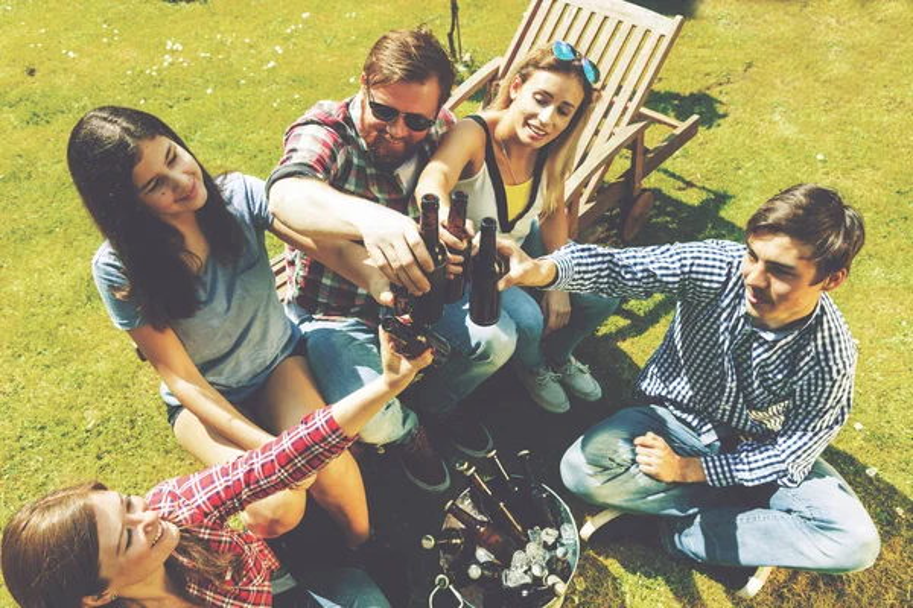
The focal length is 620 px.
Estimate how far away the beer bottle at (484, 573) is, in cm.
274.4
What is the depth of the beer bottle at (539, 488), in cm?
299.9
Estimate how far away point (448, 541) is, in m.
2.837
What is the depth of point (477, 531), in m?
2.859
